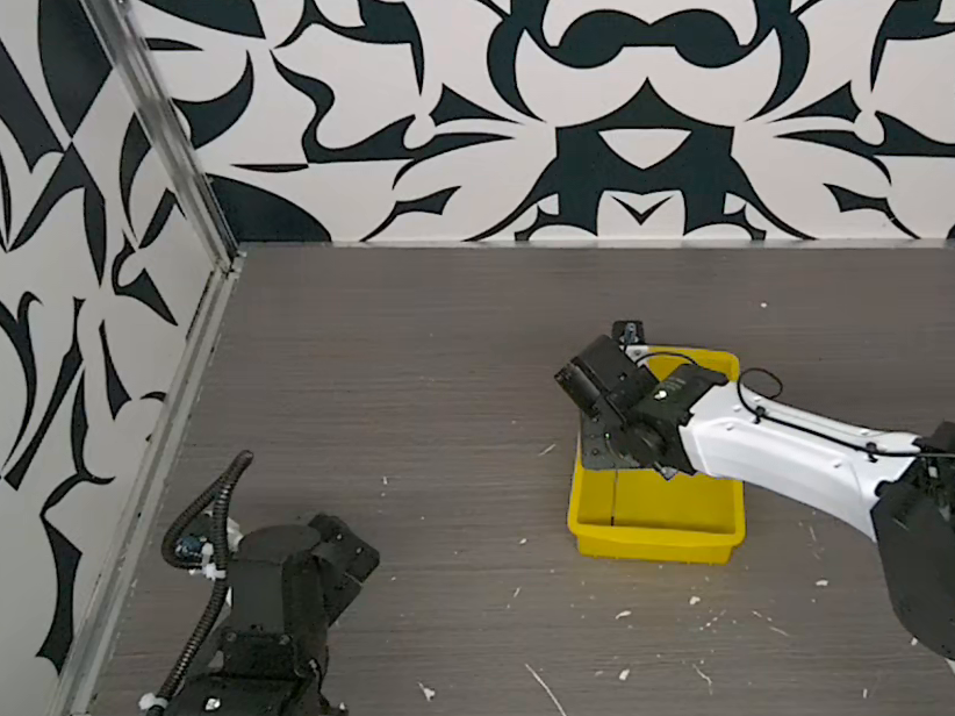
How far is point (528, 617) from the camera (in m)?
0.91
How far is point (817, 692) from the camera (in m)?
0.86
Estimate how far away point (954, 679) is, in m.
0.62
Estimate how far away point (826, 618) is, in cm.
90.5
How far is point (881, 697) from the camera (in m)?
0.85
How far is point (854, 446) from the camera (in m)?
0.59
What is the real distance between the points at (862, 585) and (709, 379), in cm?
36.5
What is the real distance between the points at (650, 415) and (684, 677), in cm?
32.3
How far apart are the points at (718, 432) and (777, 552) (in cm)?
34.5
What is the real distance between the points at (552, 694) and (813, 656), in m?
0.26
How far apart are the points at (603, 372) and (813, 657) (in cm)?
37.5
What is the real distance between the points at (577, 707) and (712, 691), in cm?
13.1
